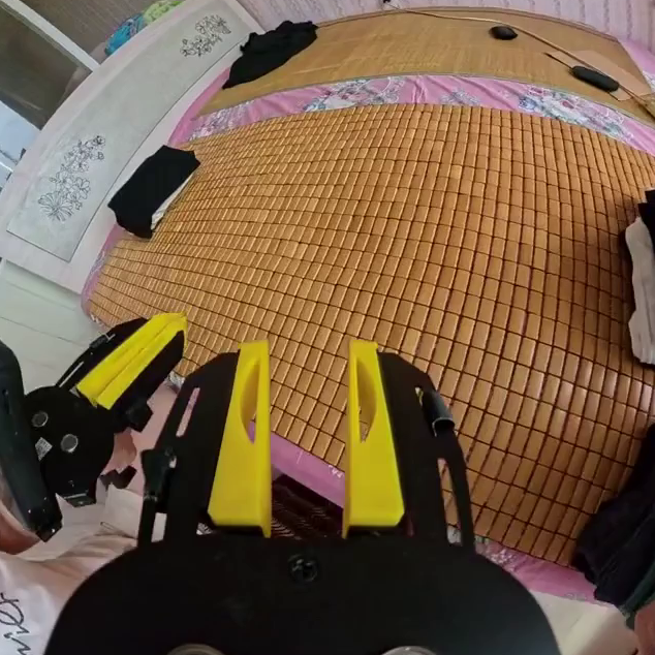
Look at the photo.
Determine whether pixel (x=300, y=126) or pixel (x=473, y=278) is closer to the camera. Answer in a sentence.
Pixel (x=300, y=126) and pixel (x=473, y=278) differ in depth, and the closer of them is pixel (x=473, y=278).
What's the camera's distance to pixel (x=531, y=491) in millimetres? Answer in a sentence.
The range from the camera to pixel (x=531, y=491) is 304 millimeters.
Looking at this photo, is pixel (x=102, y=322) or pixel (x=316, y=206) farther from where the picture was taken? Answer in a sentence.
Between pixel (x=102, y=322) and pixel (x=316, y=206), the more distant from the lens is pixel (x=102, y=322).
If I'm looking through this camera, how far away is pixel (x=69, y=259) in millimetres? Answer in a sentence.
Pixel (x=69, y=259) lies at roughly 963 millimeters from the camera.
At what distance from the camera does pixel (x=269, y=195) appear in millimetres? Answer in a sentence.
The image puts pixel (x=269, y=195) at a depth of 690 millimeters.
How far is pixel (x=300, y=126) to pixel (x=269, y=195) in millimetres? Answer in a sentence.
The estimated distance from pixel (x=269, y=195) to pixel (x=300, y=126) is 290 millimeters.
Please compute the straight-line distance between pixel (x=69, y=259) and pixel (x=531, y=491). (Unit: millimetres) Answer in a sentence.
The 3D distance between pixel (x=69, y=259) and pixel (x=531, y=491) comes to 1669 millimeters.
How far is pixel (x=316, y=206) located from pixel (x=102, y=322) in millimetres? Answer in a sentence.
The straight-line distance between pixel (x=316, y=206) and pixel (x=102, y=322) is 853 millimeters.
